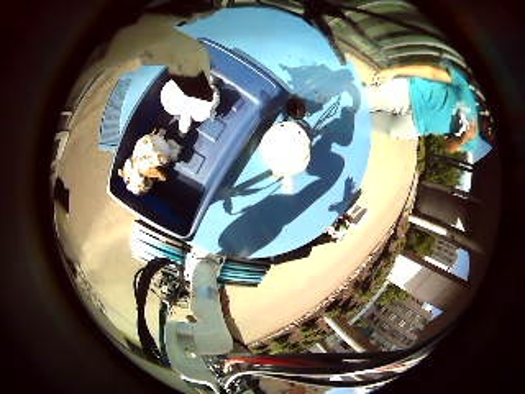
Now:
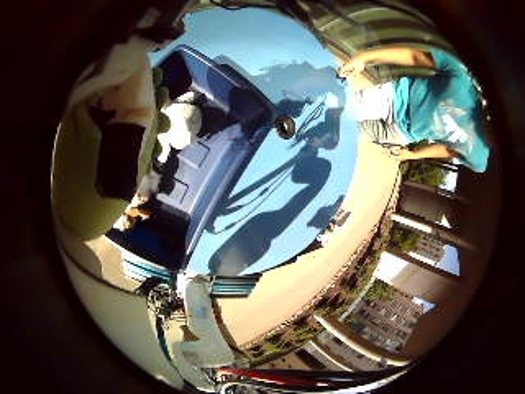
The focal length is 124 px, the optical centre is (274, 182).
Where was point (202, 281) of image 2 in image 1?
[211, 262]
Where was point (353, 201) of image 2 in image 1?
[368, 198]
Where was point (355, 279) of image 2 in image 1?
[368, 283]
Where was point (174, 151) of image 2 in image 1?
[194, 124]
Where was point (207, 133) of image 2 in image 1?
[224, 111]
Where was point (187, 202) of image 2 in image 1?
[203, 174]
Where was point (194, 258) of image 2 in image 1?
[205, 235]
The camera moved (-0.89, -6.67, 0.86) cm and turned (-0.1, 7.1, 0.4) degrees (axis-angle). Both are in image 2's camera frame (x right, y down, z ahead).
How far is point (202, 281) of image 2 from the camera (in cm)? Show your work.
In image 1: (211, 262)
Lens distortion: too large to triangulate
Depth by eye ≈ 33.7 cm
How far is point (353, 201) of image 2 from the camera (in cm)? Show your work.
In image 1: (368, 198)
Lens distortion: too large to triangulate
Depth by eye ≈ 256.2 cm
